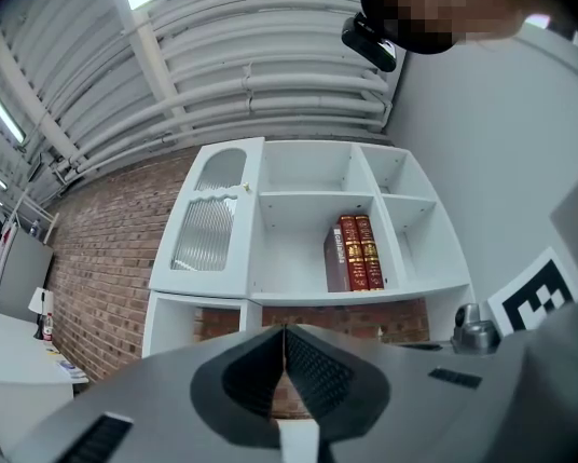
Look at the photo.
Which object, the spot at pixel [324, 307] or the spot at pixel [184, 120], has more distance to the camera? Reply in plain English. The spot at pixel [184, 120] sits farther back.
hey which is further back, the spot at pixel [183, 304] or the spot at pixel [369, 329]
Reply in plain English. My answer is the spot at pixel [369, 329].
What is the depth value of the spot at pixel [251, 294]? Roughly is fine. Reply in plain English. Close to 372 millimetres.
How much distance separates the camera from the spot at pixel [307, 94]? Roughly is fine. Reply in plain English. Its depth is about 1087 millimetres.
